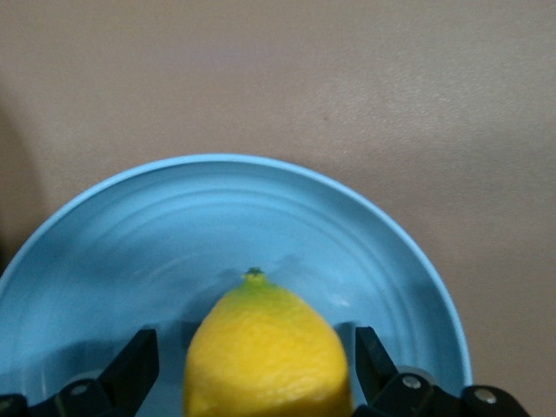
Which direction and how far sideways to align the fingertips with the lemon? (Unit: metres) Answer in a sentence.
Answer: The lateral move that lines the hand up with the lemon is 0.007 meters right.
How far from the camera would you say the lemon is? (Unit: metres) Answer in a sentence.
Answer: From the lens, the lemon is about 0.104 meters away.
